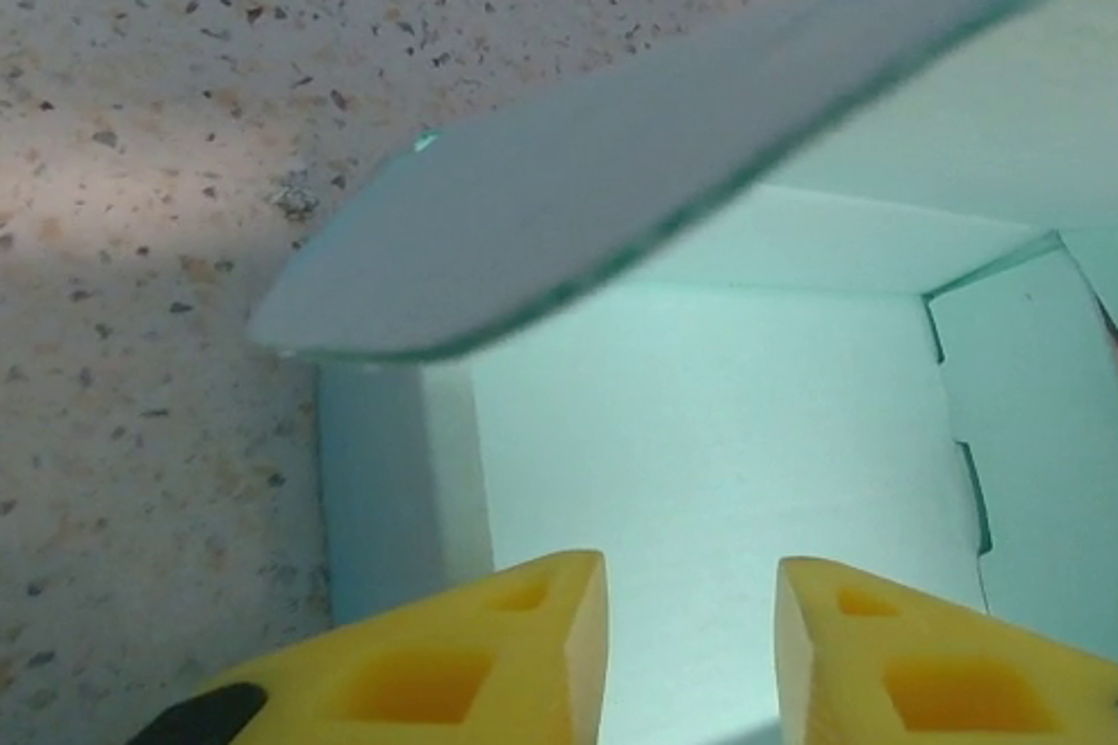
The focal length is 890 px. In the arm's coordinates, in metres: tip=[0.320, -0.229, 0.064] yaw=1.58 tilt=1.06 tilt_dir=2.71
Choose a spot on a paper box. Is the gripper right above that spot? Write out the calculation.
Paper box: at (716, 310)
Where the gripper would land: (475, 627)
Offset right in the image ≈ 0.044 m
Offset up in the image ≈ 0.062 m
Image right, in the arm's axes = (cos(yaw), sin(yaw)) = (cos(1.58), sin(1.58)) = (-0.009, 1.000)
Image up, in the arm's axes = (-sin(yaw), cos(yaw)) = (-1.000, -0.009)
Move = offset right × image right + offset up × image up = 0.044 × (-0.009, 1.000) + 0.062 × (-1.000, -0.009) = (-0.062, 0.043) m
Goal = tip + move = (0.320, -0.229) + (-0.062, 0.043) = (0.258, -0.186) m
Length of the move = √((-0.062)² + 0.043²) = 0.075 m
Lined up (within 0.02 m)? 0.075 ≥ 0.02, so no
